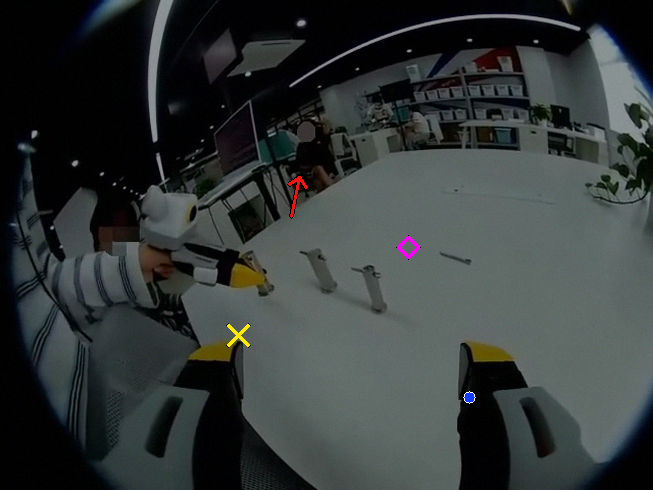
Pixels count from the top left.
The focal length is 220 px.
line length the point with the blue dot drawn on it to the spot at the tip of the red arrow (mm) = 2531
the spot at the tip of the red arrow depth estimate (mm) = 2373
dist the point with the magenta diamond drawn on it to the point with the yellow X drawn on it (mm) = 301
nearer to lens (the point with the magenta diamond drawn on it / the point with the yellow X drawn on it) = point with the yellow X drawn on it
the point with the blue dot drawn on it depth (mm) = 68
